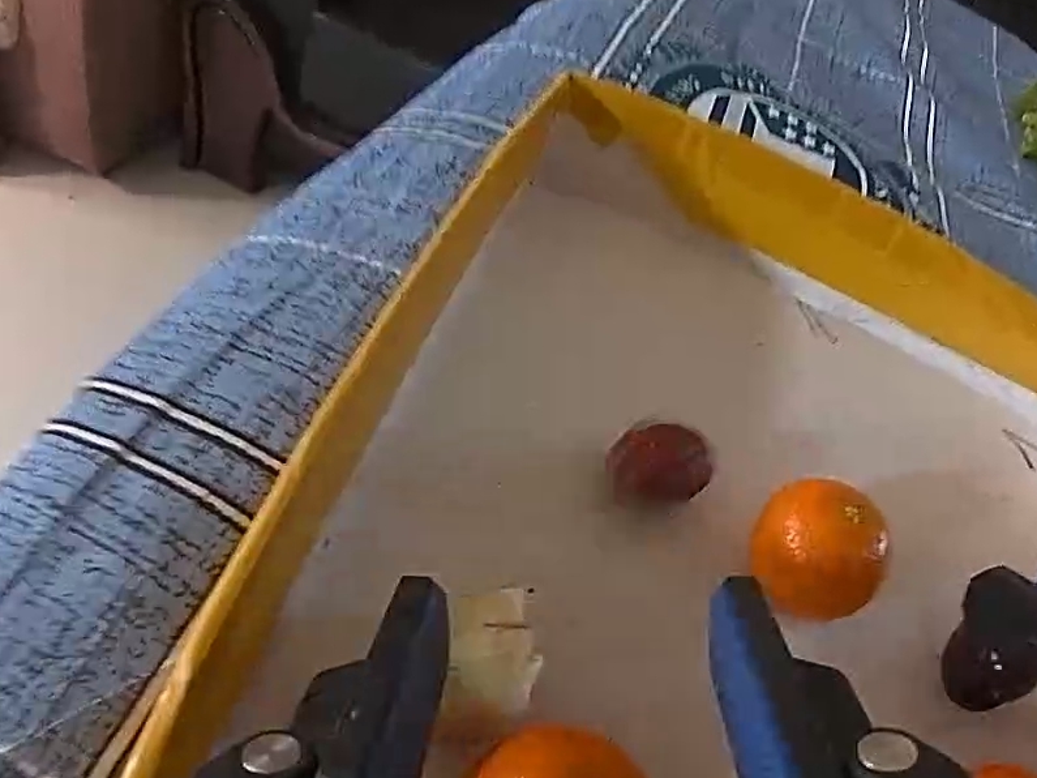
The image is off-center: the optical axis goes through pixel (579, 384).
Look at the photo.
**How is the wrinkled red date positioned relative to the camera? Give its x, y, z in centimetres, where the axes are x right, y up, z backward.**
1.9, -1.7, -18.9

